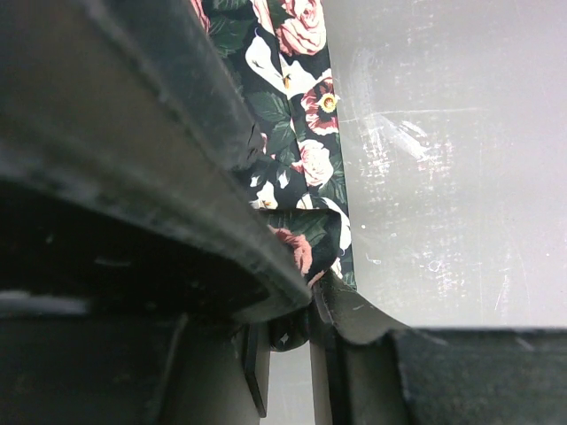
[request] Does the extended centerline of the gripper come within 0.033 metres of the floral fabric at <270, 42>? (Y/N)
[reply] N
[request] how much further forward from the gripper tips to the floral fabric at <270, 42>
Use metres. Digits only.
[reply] 0.047
